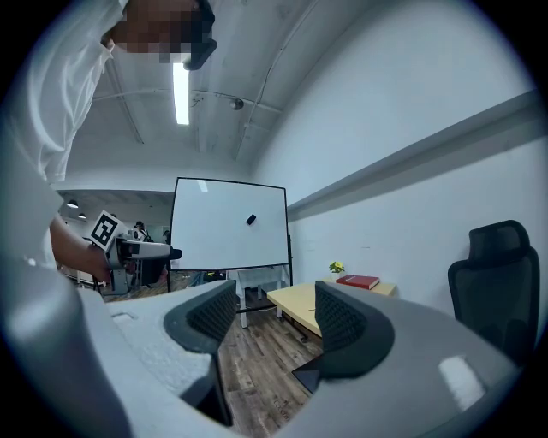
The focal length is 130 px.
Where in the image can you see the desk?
(312, 304)

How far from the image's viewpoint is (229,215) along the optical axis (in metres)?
1.23

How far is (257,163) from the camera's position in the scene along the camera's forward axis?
2.71m

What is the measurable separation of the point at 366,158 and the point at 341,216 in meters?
0.50

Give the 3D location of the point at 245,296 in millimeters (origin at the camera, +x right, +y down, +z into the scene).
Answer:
(-573, 1554, 2326)

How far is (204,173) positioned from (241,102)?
186.3 centimetres

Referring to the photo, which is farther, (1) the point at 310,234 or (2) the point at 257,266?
(1) the point at 310,234

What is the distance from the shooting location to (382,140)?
549 mm

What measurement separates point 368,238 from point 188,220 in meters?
1.48

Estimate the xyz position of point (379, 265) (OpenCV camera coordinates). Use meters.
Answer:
(0.697, 0.310, 0.687)

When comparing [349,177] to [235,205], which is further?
[235,205]

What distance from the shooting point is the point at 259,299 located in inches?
85.59

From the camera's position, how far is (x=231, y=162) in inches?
119.77

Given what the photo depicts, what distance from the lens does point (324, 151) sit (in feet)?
3.24

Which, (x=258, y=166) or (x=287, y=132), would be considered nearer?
(x=287, y=132)

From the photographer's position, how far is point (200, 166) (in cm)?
270.7

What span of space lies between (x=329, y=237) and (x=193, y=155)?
132.73 inches

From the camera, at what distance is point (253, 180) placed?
2875mm
